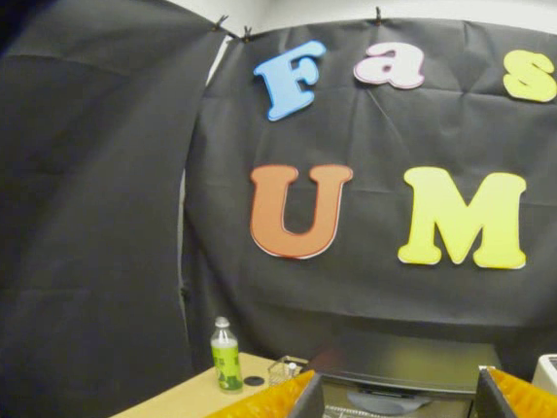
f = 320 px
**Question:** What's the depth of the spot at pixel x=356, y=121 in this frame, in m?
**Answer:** 0.935

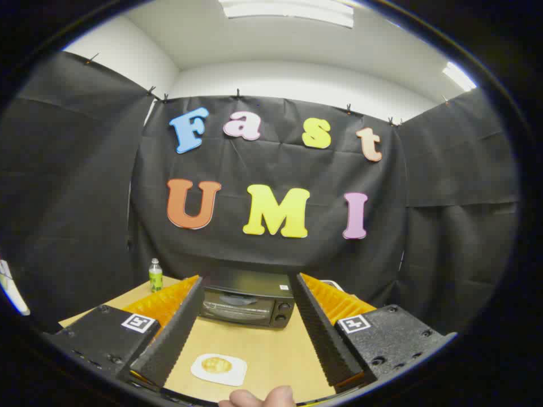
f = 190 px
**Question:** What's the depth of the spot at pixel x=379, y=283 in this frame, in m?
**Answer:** 0.948

